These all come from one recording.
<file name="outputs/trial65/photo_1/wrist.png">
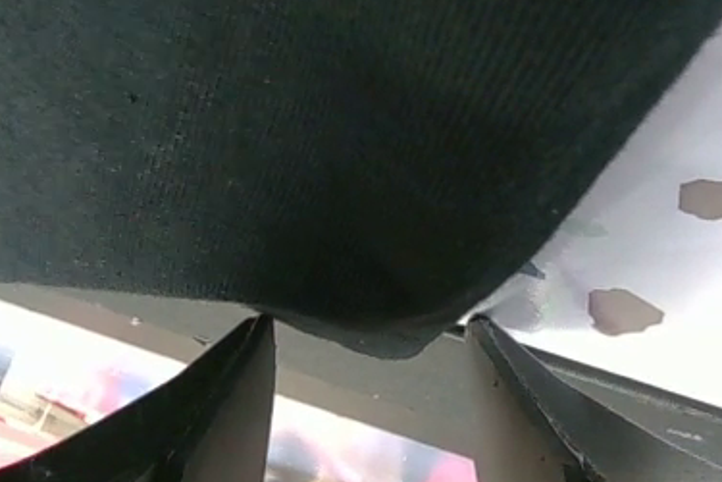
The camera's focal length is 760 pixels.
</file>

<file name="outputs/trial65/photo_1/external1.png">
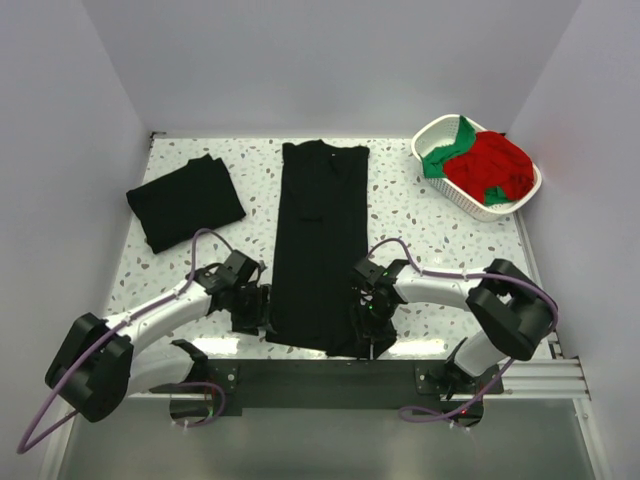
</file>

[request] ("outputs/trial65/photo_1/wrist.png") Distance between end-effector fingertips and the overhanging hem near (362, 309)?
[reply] 0.045 m.
